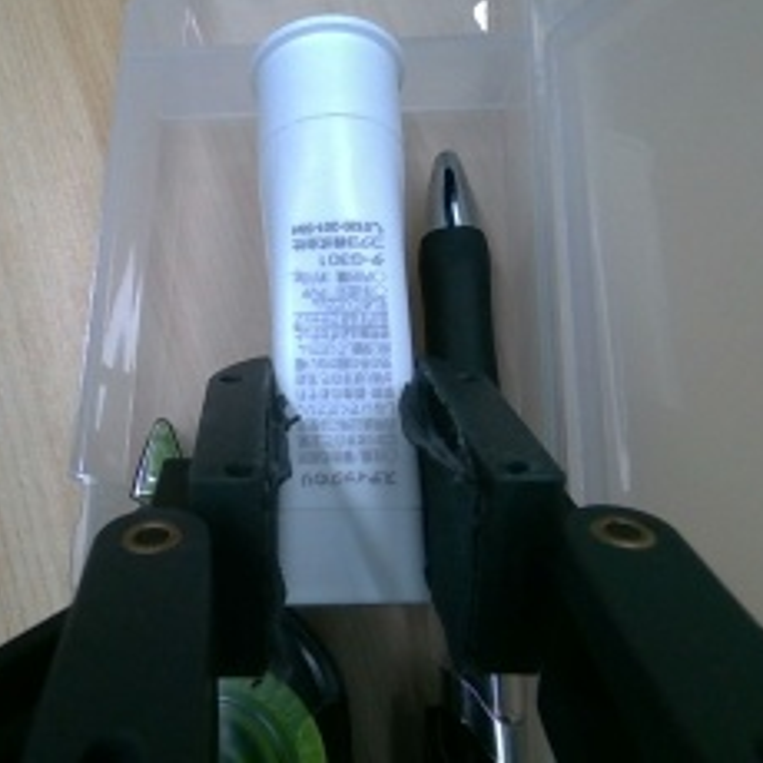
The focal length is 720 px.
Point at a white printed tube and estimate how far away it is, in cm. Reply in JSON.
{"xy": [326, 74], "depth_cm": 9.1}
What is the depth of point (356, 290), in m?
0.09
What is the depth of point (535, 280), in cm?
12.7
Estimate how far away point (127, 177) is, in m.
0.14
